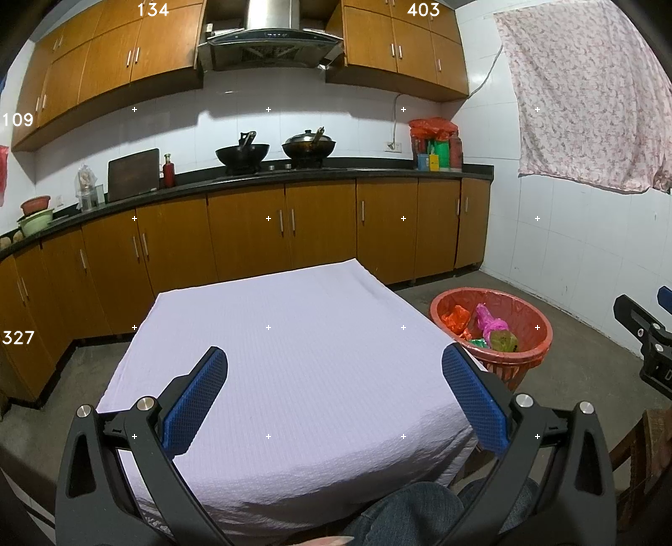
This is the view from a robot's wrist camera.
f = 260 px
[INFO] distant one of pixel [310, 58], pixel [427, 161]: pixel [427, 161]
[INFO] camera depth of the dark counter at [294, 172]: 1150mm
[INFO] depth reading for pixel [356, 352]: 387mm
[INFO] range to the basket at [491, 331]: 444mm
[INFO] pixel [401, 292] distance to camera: 1599mm
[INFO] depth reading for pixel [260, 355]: 378mm
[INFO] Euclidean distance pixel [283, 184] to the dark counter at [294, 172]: 74mm
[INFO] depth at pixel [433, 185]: 1445mm
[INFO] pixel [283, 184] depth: 1151mm
